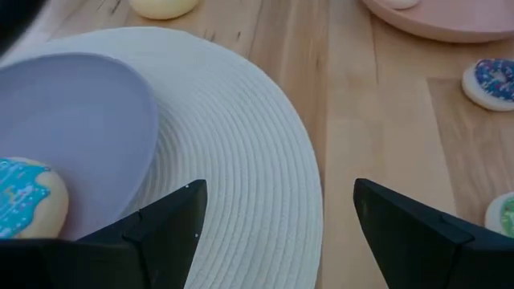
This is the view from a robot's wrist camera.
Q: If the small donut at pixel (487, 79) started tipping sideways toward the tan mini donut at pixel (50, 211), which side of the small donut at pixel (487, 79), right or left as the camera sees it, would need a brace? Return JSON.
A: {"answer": "left"}
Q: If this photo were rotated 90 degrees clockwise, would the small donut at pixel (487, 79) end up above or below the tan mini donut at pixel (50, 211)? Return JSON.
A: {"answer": "below"}
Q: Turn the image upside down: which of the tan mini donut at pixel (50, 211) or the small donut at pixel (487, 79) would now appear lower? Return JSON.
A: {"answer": "the small donut"}
